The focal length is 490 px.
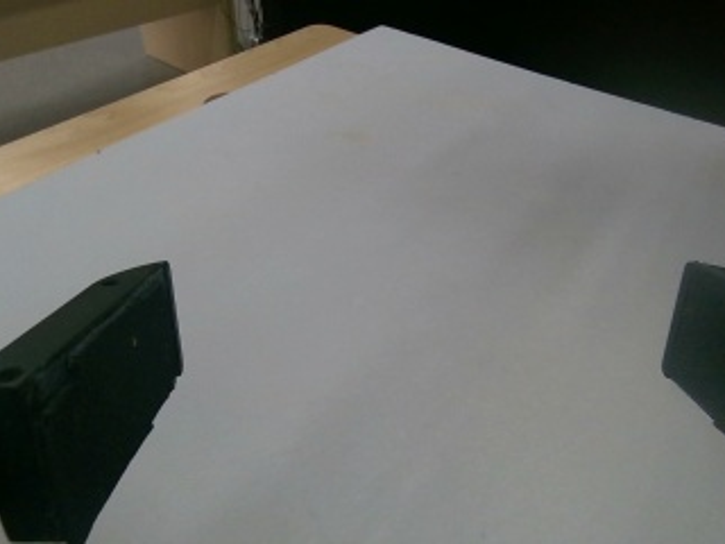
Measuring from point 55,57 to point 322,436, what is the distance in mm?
2461

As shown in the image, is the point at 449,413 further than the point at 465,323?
No

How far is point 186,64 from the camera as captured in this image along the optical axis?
6.763ft

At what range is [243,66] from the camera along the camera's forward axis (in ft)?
1.845

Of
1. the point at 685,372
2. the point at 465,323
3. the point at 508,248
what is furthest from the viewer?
the point at 508,248

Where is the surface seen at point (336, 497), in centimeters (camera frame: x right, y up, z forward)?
(-1.1, -9.7, 21.0)

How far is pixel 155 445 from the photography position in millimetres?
223

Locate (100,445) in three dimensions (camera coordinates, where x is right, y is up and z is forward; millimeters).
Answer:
(-36, -24, 69)

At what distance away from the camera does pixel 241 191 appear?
0.360m

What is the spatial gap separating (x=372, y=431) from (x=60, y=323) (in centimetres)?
18.3

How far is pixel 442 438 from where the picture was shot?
231 mm

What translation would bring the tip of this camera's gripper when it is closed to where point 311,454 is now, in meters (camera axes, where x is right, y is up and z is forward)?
(-0.034, -0.075, 0.110)

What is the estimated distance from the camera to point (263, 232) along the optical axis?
0.331 metres

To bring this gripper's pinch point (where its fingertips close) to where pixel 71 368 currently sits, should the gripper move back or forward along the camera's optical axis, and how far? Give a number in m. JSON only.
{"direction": "back", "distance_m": 0.050}

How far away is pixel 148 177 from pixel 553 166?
32.1 cm

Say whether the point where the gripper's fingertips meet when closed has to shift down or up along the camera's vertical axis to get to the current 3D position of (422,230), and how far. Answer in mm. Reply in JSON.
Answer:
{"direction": "up", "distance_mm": 36}

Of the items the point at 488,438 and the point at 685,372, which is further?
the point at 488,438

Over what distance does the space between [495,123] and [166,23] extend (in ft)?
6.587

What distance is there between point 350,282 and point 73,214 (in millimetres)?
195

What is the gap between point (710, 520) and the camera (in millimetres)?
209

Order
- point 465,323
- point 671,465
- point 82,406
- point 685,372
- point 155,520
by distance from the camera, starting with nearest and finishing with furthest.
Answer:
point 82,406, point 685,372, point 155,520, point 671,465, point 465,323

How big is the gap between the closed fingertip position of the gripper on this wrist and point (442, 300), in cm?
18.5

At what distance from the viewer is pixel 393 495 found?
0.694 ft

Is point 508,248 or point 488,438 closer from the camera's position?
point 488,438

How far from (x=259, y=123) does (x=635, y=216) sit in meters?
0.314

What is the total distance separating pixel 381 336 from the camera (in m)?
0.273

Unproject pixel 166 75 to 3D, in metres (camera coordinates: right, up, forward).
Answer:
(-0.809, 0.810, 2.036)
